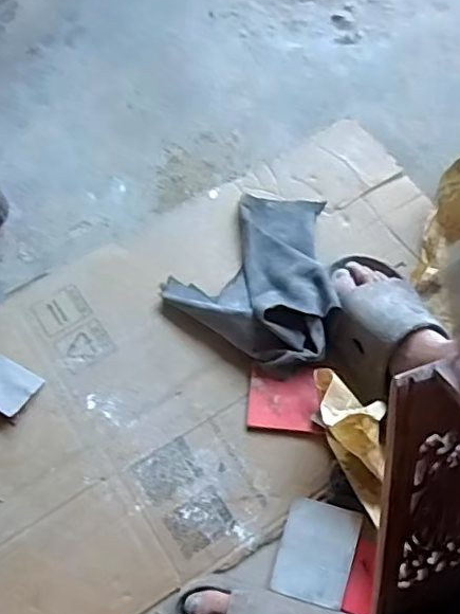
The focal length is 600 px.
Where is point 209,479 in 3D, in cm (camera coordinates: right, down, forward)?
(-2.1, 18.5, 62.6)

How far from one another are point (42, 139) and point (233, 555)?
58.9cm

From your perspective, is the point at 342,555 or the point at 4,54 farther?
the point at 4,54

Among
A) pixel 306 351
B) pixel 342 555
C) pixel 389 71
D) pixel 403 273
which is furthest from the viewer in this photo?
pixel 389 71

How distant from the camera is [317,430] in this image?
0.64 meters

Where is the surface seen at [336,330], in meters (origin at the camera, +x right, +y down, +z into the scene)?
(0.118, 0.028, 0.661)

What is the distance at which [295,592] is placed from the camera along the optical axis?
22.41 inches

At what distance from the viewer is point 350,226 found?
75.5 centimetres

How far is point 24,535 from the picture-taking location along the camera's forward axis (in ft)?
1.97

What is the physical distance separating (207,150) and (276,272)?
0.715 ft

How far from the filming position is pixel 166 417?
0.65 meters

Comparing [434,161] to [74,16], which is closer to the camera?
[434,161]

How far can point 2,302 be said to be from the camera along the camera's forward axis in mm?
700

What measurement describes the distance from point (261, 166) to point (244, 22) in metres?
0.25

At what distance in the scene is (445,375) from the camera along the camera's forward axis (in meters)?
0.27

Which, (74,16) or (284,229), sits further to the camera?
(74,16)

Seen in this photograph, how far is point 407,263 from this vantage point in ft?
2.40

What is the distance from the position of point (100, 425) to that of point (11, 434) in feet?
0.31

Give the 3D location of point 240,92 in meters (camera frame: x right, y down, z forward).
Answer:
(0.015, -0.288, 0.859)

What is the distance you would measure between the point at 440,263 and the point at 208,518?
0.40 meters

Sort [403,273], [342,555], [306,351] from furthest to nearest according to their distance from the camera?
[403,273] > [306,351] > [342,555]

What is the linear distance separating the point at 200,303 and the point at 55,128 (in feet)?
1.14

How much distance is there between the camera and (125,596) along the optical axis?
1.907ft
